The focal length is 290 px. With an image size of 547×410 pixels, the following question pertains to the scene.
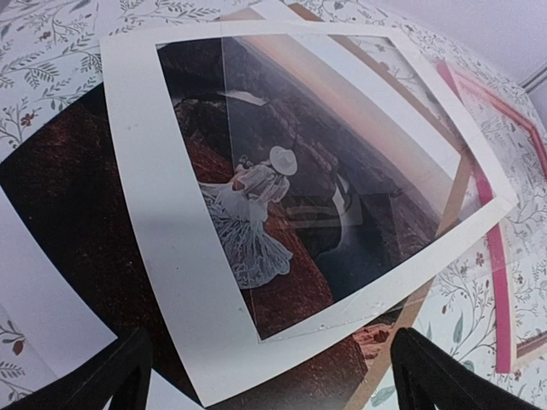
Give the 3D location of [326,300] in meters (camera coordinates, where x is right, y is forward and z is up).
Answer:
(0.038, 0.188, -0.068)

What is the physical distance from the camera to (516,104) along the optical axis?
18.58 inches

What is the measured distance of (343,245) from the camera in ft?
0.679

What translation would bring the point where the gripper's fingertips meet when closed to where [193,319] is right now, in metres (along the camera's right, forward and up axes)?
(-0.046, 0.066, -0.019)

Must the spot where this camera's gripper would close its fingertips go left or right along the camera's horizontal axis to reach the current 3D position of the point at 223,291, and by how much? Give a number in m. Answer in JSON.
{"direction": "left", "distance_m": 0.029}

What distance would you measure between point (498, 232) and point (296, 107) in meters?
0.279

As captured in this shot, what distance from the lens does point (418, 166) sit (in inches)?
10.38

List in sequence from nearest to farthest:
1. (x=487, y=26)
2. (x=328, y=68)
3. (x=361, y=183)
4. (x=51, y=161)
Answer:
1. (x=51, y=161)
2. (x=361, y=183)
3. (x=328, y=68)
4. (x=487, y=26)

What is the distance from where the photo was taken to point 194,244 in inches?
6.96

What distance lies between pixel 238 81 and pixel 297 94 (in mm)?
54

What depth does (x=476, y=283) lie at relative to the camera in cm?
24.1

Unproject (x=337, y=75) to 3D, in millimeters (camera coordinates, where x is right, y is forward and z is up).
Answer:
(69, 278, 130)

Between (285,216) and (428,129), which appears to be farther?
(428,129)

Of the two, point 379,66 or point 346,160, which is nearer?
point 346,160

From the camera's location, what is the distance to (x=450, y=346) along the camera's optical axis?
0.677 feet

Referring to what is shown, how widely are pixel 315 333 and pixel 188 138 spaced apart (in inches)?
6.39

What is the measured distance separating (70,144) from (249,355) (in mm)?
189

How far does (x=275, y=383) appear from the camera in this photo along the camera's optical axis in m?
0.159

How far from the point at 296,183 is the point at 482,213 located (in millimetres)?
230

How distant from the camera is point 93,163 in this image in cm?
17.6

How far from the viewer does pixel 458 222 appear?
25.5 centimetres

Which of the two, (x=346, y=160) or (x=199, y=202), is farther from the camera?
(x=346, y=160)

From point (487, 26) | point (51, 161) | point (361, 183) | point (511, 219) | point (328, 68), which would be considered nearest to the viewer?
point (51, 161)

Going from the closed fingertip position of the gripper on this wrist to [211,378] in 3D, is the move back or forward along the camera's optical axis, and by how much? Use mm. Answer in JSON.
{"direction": "forward", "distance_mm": 55}

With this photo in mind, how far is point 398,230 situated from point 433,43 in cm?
40.2

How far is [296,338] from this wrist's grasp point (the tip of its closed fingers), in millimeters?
88

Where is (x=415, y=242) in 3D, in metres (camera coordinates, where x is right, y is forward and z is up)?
(0.125, 0.229, -0.036)
